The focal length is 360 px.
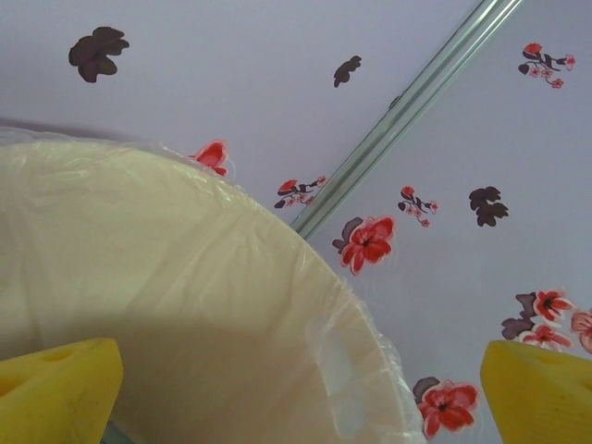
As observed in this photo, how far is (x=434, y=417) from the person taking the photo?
557 millimetres

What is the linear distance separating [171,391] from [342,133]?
0.389m

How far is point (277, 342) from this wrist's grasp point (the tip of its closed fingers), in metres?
0.213

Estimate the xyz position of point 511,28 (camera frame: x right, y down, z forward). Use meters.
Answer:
(0.291, -0.261, 0.485)

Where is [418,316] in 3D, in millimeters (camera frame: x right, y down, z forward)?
(192, 149, 568)

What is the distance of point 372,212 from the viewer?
0.604m

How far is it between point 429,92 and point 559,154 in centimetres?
18.9

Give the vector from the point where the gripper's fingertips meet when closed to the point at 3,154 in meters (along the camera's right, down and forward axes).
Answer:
(-0.142, -0.062, 0.078)

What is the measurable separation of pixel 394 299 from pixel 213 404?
34.7 cm

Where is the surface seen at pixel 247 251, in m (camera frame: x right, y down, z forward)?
(-0.040, 0.024, 0.299)

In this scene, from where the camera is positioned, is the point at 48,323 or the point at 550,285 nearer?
the point at 48,323

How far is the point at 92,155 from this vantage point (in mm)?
220

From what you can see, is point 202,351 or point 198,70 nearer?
point 198,70

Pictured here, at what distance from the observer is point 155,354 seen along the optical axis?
0.351m

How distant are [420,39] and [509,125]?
170 millimetres

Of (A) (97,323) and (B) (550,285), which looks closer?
(A) (97,323)

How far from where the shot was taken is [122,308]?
1.057 ft

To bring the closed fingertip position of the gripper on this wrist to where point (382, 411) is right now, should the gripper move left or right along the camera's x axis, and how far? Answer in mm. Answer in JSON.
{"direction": "right", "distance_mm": 50}

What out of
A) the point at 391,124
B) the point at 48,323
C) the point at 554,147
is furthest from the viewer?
the point at 391,124

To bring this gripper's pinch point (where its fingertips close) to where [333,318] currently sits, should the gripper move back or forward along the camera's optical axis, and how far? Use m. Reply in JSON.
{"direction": "forward", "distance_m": 0.169}

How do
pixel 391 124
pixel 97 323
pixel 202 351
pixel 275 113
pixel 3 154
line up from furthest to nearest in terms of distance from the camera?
pixel 391 124
pixel 275 113
pixel 202 351
pixel 97 323
pixel 3 154

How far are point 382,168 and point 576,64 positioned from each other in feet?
0.907

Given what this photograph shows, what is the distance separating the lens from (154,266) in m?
0.307

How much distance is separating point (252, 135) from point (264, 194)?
127 mm

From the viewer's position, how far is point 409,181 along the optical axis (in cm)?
56.9

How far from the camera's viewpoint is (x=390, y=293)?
0.593 m

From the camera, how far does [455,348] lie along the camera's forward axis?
1.770 feet
